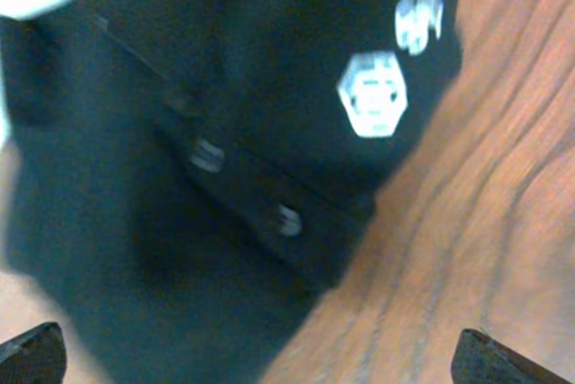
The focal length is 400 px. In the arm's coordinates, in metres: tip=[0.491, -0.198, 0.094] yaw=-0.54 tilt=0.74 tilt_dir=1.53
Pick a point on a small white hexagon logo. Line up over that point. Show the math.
Small white hexagon logo: at (373, 87)
Going straight down, the gripper lands at: (343, 331)
Error right in the image: about 0.025 m
Error up in the image: about 0.090 m
Image right, in the arm's axes = (cos(yaw), sin(yaw)) = (cos(-0.54), sin(-0.54)) = (0.858, -0.514)
Image up, in the arm's axes = (-sin(yaw), cos(yaw)) = (0.514, 0.858)
Move = error right * image right + error up * image up = 0.025 * (0.858, -0.514) + 0.090 * (0.514, 0.858) = (0.068, 0.064) m
New position = tip + move = (0.491, -0.198) + (0.068, 0.064) = (0.559, -0.134) m
Length of the move = sqrt(0.068^2 + 0.064^2) = 0.093 m
Already lined up (within 0.02 m)? 0.093 >= 0.02, so no
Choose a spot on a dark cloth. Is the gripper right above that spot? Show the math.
Dark cloth: at (150, 241)
Going straight down, the gripper lands at: (343, 331)
Error right in the image: about -0.082 m
Error up in the image: about 0.040 m
Image right, in the arm's axes = (cos(yaw), sin(yaw)) = (cos(-0.54), sin(-0.54)) = (0.858, -0.514)
Image up, in the arm's axes = (-sin(yaw), cos(yaw)) = (0.514, 0.858)
Move = error right * image right + error up * image up = -0.082 * (0.858, -0.514) + 0.040 * (0.514, 0.858) = (-0.050, 0.076) m
New position = tip + move = (0.491, -0.198) + (-0.050, 0.076) = (0.441, -0.122) m
Length of the move = sqrt((-0.050)^2 + 0.076^2) = 0.091 m
Lined up (within 0.02 m)? 0.091 >= 0.02, so no
